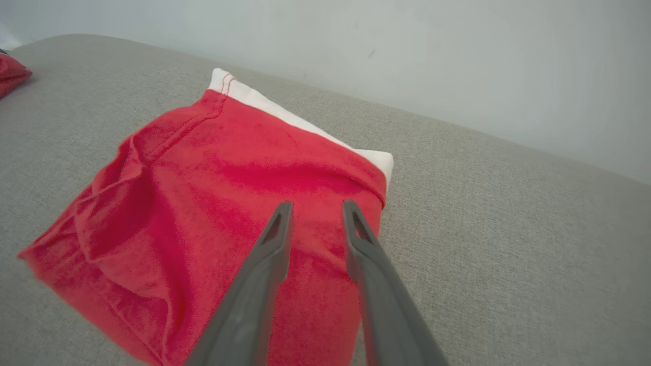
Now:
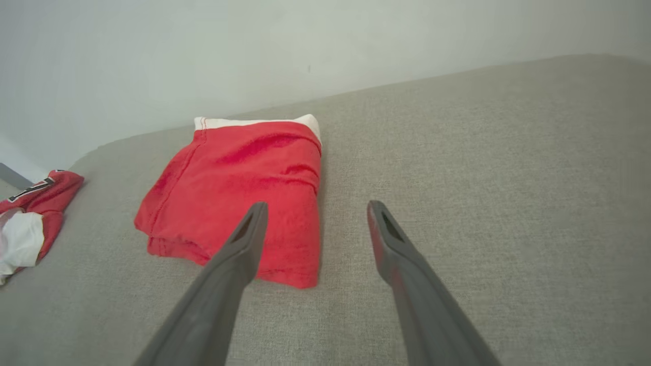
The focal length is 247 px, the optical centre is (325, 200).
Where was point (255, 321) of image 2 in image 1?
out of view
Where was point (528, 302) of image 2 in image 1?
out of view
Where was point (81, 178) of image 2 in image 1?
[27, 72]
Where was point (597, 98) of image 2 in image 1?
out of view
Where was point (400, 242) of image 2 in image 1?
on the gripper
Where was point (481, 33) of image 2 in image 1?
[570, 115]
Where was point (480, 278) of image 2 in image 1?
out of view
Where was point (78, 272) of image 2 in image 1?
out of view
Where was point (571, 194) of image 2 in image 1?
out of view
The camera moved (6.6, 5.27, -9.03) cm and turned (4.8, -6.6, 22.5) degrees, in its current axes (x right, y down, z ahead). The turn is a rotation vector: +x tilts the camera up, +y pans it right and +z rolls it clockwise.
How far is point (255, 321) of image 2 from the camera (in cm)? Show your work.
Match in image 1: out of view, so can't triangulate
Depth by eye ≈ 19.9 cm
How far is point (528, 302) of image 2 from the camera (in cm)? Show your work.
Match in image 1: out of view, so can't triangulate
Depth by eye ≈ 15.9 cm
